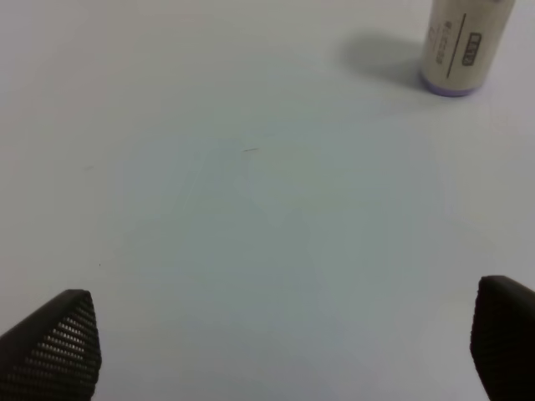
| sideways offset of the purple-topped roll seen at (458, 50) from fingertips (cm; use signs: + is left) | -16.3 |
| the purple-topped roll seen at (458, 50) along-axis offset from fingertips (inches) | 14.0 |
